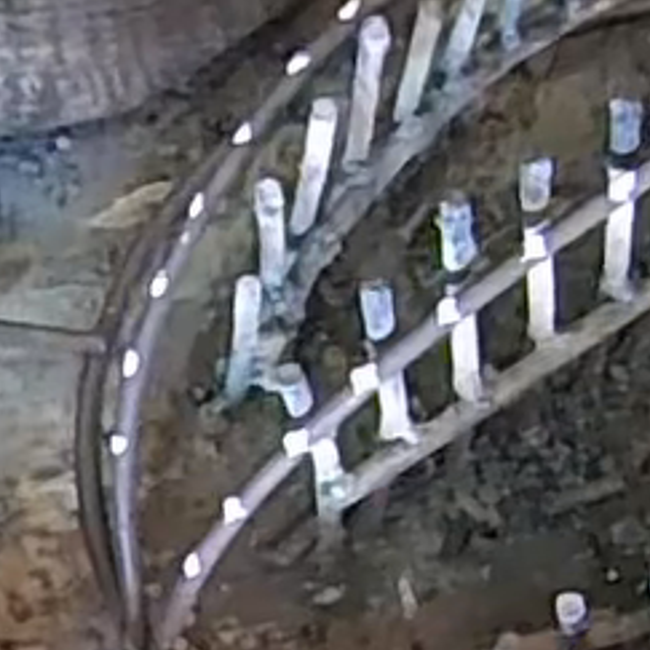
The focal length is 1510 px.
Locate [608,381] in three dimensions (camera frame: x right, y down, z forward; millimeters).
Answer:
(72, 14, 379)

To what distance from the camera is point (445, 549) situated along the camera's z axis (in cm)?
36.3

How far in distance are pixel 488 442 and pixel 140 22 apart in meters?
0.134

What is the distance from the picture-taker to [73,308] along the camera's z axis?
392mm

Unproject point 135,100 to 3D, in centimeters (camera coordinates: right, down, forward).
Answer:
(-4.7, -5.7, 39.5)

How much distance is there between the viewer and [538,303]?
321mm

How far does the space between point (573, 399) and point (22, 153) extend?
0.520 ft

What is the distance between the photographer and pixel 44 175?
409mm

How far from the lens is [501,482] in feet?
1.198

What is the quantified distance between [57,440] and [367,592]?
8.4 cm

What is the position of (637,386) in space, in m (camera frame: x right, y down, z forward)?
(0.080, 0.016, 0.380)

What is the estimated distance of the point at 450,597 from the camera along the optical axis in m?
0.357

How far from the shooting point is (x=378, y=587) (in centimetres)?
36.0

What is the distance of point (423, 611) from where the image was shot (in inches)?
14.01

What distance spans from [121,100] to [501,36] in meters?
0.097

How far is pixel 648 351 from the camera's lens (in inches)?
15.06
